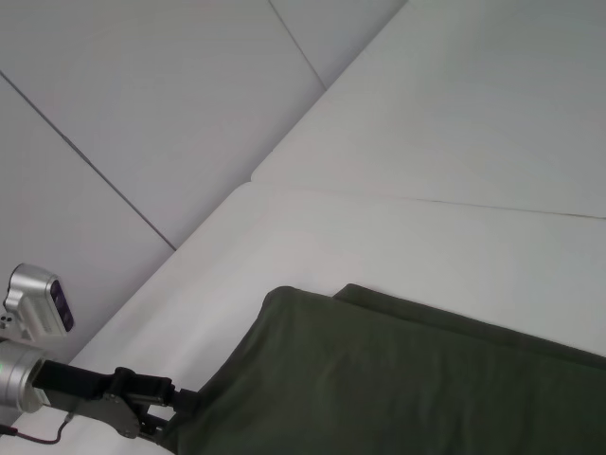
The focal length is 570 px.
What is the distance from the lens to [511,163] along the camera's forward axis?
541 millimetres

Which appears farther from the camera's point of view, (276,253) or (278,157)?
(278,157)

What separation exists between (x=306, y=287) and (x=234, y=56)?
0.454 metres

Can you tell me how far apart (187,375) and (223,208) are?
32.2cm

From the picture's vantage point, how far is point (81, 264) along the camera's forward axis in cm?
81.4

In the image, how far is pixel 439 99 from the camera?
2.337ft

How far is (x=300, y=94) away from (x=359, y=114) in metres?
0.175

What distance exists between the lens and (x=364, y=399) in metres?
0.441

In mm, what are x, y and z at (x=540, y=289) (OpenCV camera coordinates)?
(168, 44, 419)

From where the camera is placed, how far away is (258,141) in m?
0.936

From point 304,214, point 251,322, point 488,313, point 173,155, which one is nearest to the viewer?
point 488,313

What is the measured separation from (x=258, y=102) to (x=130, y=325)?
0.398 metres

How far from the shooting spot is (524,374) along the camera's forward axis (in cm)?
37.8

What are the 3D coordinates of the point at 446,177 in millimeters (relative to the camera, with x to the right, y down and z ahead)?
(140, -53, 586)

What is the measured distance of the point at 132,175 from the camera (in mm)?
833

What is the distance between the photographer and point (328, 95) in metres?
0.948

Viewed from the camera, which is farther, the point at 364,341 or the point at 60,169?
the point at 60,169

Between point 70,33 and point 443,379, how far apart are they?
2.122 ft

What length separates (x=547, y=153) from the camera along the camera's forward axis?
523 millimetres

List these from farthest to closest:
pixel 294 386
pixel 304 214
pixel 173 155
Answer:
pixel 173 155 → pixel 304 214 → pixel 294 386

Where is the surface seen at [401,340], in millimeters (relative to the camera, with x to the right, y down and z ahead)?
(74, 89, 461)

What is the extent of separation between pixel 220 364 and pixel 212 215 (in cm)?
33.3

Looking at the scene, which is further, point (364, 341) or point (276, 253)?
point (276, 253)
